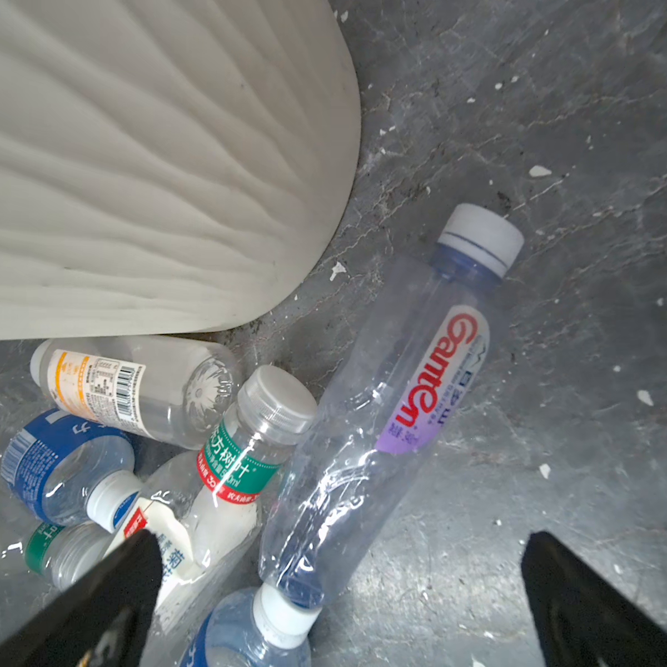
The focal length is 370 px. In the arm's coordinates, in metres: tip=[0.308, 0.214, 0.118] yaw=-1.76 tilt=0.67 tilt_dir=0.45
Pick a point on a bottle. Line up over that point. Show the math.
Bottle: pixel (150, 385)
Spot straight below the gripper: (407, 472)
Gap right in the picture ≈ -0.134 m
Gap up in the picture ≈ 0.031 m
Picture right, in the arm's axes = (cos(yaw), sin(yaw)) = (cos(-1.76), sin(-1.76)) = (-0.188, -0.982)
Picture up, in the arm's axes = (-sin(yaw), cos(yaw)) = (0.982, -0.188)
Move = gap right × picture right + gap up × picture up = -0.134 × (-0.188, -0.982) + 0.031 × (0.982, -0.188) = (0.056, 0.126) m
New position = tip + move = (0.308, 0.214) + (0.056, 0.126) = (0.364, 0.340) m
Length of the move = √(0.056² + 0.126²) = 0.138 m
Already lined up (within 0.02 m)? 0.138 ≥ 0.02, so no
